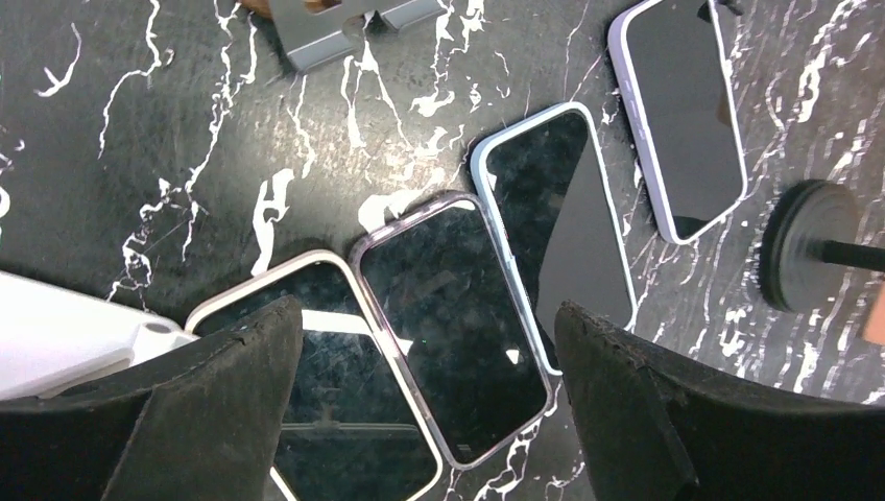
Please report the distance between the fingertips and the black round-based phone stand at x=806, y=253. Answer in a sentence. The Euclidean distance from the gripper fingertips to the black round-based phone stand at x=806, y=253 is 36.2 centimeters.
